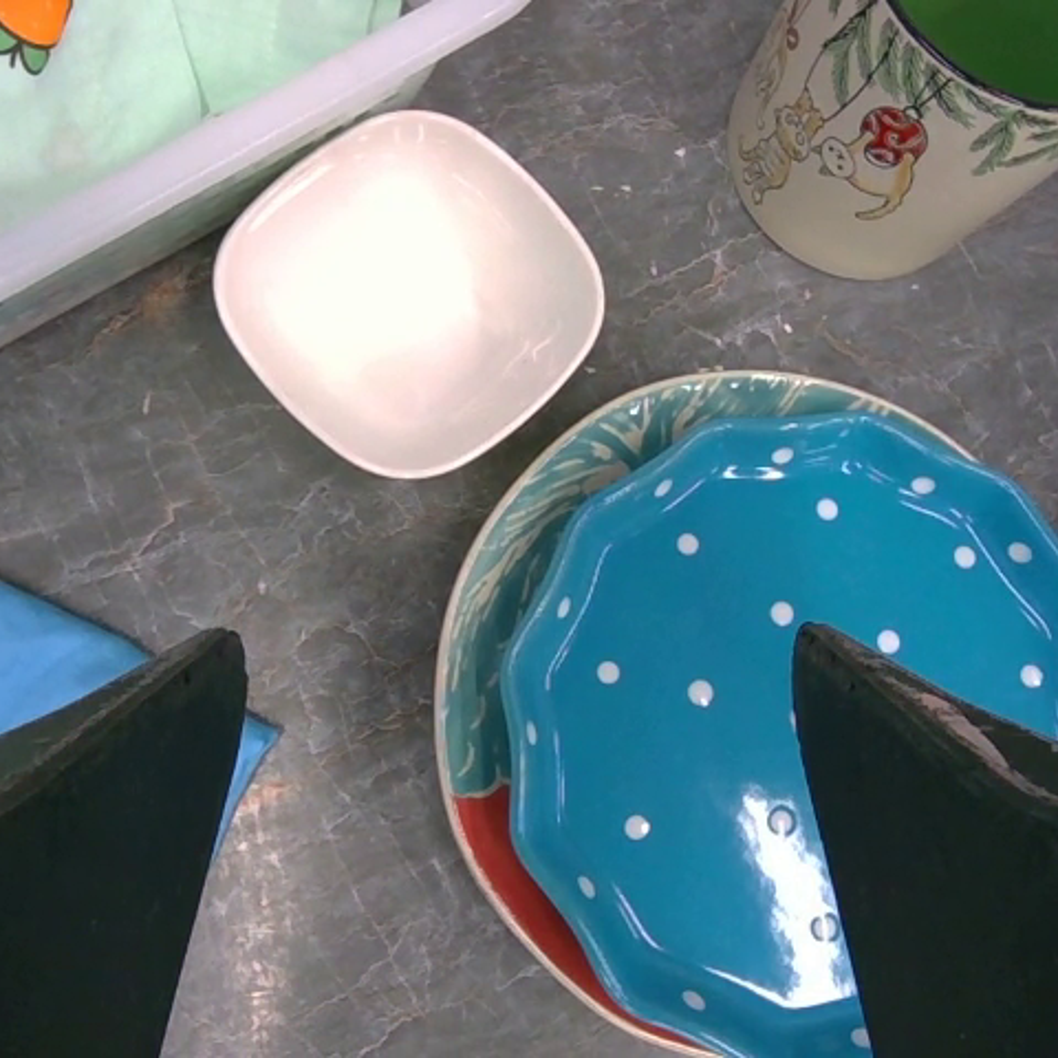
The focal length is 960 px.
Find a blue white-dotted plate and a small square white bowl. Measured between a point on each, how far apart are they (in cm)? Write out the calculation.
Blue white-dotted plate: at (801, 519), depth ≈ 30.8 cm
Small square white bowl: at (404, 270), depth ≈ 30.8 cm
Offset across the image ≈ 15.1 cm
Depth offset = 30.8 - 30.8 = 0.0 cm
Distance = √(offset across the image² + depth offset²) = √(15.1² + 0.0²) = 15.1 cm
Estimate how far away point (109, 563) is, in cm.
30.3
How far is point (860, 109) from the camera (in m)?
0.275
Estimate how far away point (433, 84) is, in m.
0.344
